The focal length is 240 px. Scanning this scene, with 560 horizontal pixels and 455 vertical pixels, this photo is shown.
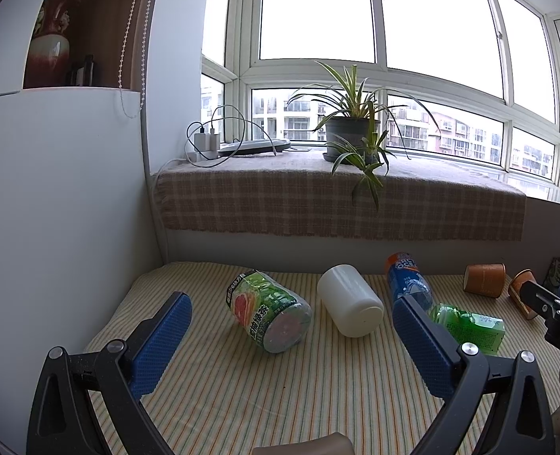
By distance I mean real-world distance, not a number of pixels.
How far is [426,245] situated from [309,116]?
876mm

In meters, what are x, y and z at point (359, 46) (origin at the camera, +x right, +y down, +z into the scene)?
(0.373, -0.873, 0.891)

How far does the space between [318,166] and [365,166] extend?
118mm

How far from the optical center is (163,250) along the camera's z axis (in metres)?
0.541

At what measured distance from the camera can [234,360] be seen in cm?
27.0

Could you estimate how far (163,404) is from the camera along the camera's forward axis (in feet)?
0.646

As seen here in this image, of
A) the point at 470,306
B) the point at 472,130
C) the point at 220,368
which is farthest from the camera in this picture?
the point at 472,130

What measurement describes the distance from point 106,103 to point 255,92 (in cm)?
88.7

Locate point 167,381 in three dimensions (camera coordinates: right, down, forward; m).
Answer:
(-0.137, 0.183, 0.228)

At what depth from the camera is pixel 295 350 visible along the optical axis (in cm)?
29.0

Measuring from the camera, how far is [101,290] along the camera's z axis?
0.342 m

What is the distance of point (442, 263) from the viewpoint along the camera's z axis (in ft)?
1.500

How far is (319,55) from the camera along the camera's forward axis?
0.945 metres

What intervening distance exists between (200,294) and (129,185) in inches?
10.36

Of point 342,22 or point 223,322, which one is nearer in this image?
point 223,322

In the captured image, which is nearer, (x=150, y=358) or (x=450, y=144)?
(x=150, y=358)

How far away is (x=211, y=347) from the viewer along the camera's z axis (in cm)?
28.9
